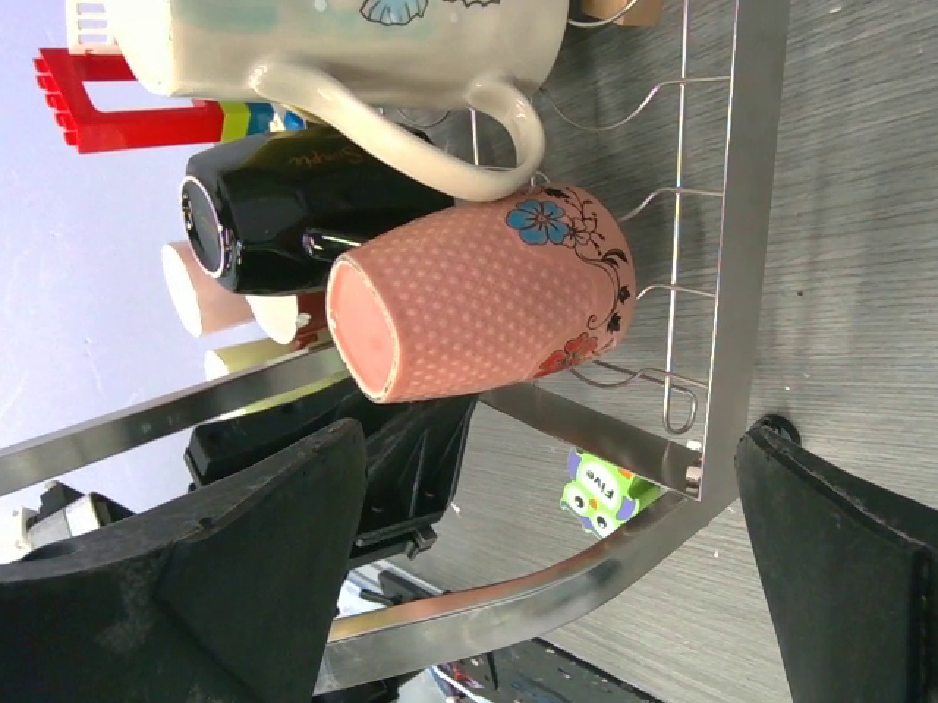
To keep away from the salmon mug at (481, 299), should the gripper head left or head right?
right
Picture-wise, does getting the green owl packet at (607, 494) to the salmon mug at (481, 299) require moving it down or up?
up
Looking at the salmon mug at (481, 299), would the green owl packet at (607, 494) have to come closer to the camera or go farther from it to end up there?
closer
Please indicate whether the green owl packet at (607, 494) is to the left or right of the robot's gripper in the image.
right
